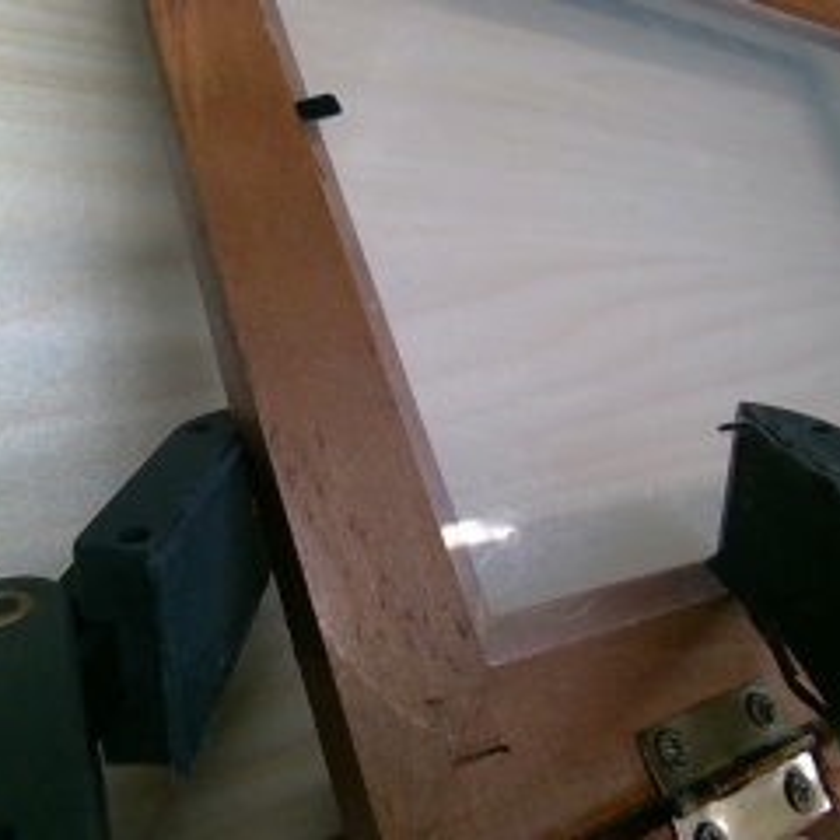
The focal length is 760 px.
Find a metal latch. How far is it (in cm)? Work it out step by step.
Pixel: (729, 754)
Edge pixels: (670, 801), (815, 740)
Span in pixels = sqrt((815 - 670)^2 + (801 - 740)^2) = 157 px
Physical span: about 1.8 cm
Distance = focal length * physical span / span in pixels = 760 * 1.8 / 157 = 8.7 cm
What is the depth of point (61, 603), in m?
0.065
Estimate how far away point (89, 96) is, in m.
0.130
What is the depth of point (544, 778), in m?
0.075
